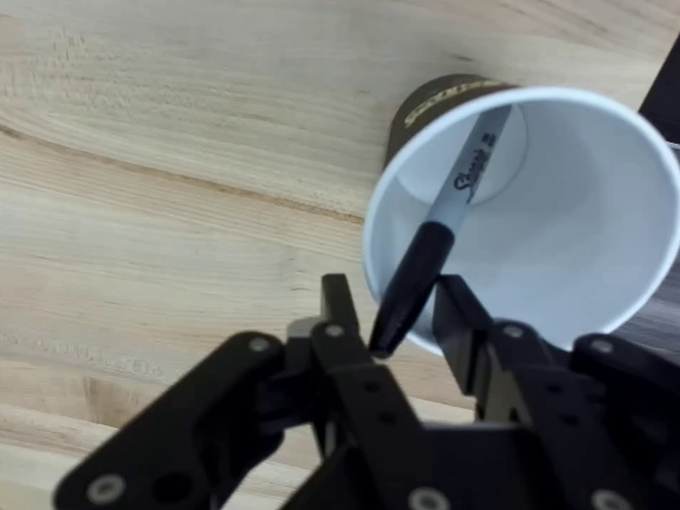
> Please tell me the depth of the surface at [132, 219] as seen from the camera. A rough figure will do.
about 27 cm
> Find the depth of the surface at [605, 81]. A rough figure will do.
about 24 cm
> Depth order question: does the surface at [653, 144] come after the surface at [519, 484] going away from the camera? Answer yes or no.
yes
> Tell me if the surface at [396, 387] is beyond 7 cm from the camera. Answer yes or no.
yes
